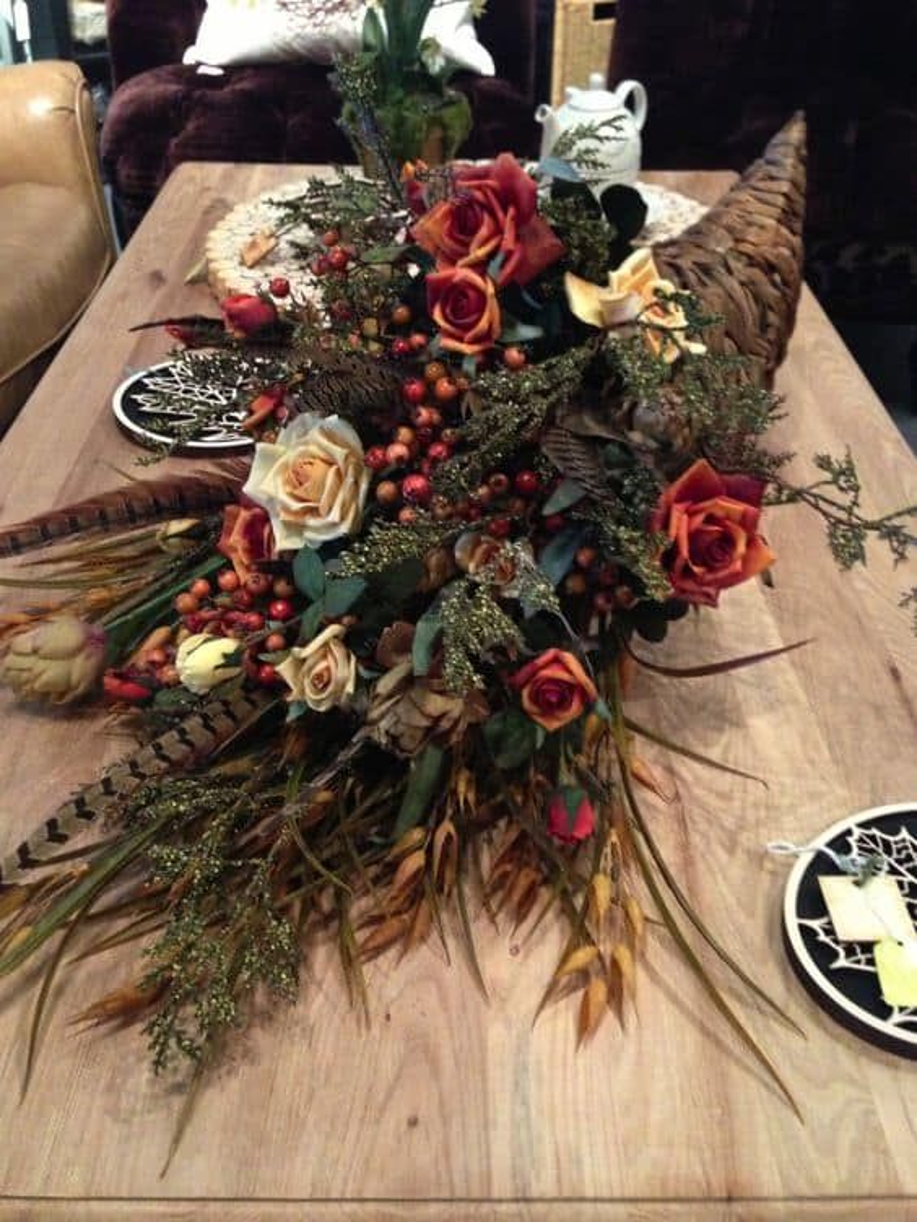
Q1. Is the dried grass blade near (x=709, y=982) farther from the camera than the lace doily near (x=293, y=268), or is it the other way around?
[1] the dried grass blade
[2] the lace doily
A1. [2]

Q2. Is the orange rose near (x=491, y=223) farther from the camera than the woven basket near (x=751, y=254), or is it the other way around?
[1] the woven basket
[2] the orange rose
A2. [1]

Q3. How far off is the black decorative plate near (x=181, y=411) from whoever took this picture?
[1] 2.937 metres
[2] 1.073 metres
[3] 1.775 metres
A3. [3]

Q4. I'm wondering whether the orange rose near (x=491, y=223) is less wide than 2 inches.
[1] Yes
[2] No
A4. [2]

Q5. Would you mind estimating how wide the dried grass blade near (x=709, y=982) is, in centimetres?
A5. 0.6 centimetres

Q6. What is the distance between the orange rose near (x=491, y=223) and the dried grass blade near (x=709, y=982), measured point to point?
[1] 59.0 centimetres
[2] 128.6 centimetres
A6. [1]

